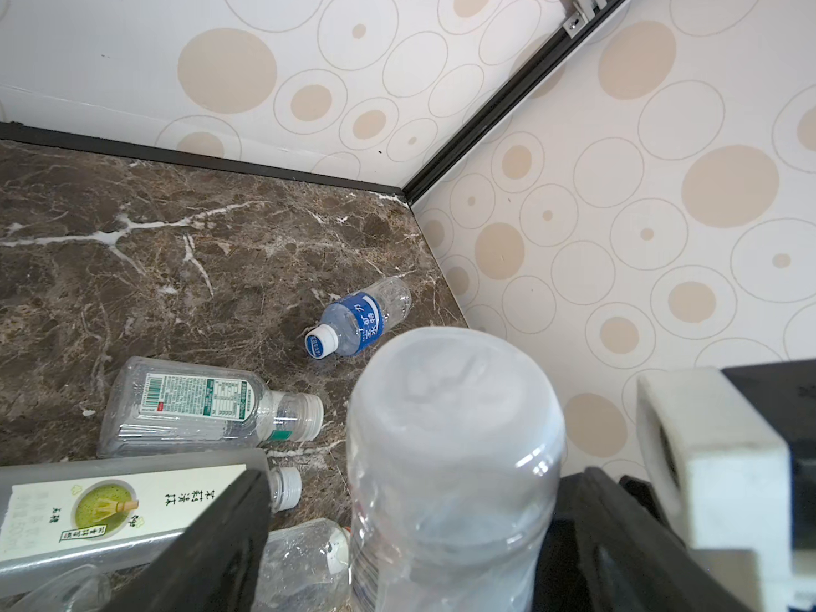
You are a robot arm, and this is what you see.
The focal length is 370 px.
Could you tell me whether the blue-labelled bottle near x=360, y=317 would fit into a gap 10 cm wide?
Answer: yes
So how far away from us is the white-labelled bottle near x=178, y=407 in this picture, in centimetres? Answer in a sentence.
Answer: The z-distance from the camera to the white-labelled bottle near x=178, y=407 is 26.8 cm.
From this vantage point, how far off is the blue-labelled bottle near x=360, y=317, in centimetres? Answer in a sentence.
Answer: The blue-labelled bottle near x=360, y=317 has a depth from the camera of 42.7 cm.
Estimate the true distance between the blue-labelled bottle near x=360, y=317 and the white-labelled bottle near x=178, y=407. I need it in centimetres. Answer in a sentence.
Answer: distance from the blue-labelled bottle near x=360, y=317 to the white-labelled bottle near x=178, y=407 is roughly 19.6 cm
